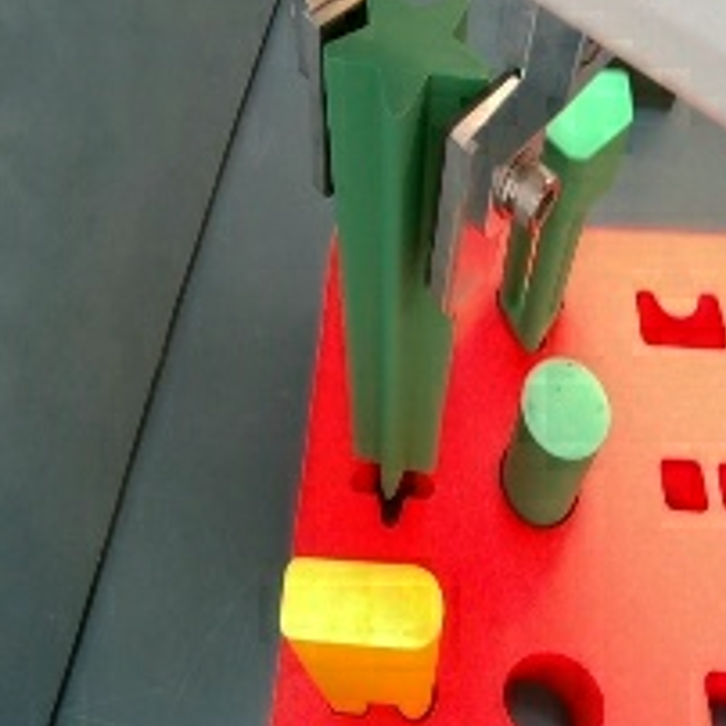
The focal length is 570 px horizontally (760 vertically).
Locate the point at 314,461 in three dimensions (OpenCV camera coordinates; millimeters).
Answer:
(-23, 35, 266)

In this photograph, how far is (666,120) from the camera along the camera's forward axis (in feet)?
1.339

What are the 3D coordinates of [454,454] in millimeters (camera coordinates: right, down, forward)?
(42, 32, 262)

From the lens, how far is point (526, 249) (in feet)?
0.802

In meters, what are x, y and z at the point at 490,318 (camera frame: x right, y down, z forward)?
(0.066, -0.018, 0.290)

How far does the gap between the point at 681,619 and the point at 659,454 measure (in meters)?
0.054

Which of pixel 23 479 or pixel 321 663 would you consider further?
pixel 23 479

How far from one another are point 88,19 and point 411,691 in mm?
358

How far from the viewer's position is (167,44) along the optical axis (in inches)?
15.55

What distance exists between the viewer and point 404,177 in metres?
0.131

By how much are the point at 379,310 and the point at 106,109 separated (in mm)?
274

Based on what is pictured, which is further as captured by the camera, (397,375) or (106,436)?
(106,436)

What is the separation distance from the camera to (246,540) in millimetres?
305

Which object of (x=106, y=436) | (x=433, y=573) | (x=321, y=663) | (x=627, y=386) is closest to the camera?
(x=321, y=663)

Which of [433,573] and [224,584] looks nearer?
[433,573]

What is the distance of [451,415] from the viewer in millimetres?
270

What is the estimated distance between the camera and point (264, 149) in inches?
16.73

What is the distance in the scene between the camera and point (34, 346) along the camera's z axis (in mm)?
296

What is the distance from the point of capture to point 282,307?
365 millimetres

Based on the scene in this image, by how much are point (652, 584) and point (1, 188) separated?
0.350 metres

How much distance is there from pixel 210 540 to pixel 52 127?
0.668 ft

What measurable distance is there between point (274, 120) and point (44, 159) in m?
0.174

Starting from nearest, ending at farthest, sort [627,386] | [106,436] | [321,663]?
[321,663] < [627,386] < [106,436]
